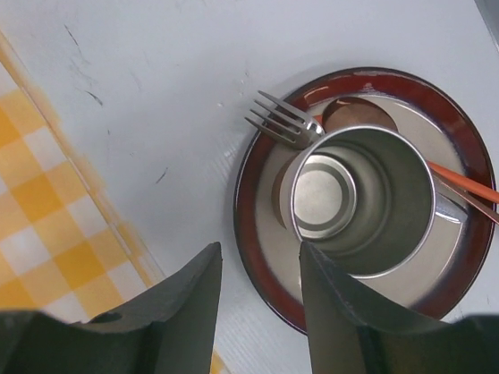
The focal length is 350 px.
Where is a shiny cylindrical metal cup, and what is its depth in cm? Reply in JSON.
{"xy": [405, 232], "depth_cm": 19.5}
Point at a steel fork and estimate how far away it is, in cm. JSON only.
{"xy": [284, 123], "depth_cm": 24.0}
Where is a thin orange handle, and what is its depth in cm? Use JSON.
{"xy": [477, 189], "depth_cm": 25.6}
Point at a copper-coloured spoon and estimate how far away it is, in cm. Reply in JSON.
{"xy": [356, 114], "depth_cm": 25.3}
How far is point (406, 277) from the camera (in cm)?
27.2
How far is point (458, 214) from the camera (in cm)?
27.3
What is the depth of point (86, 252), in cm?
24.0
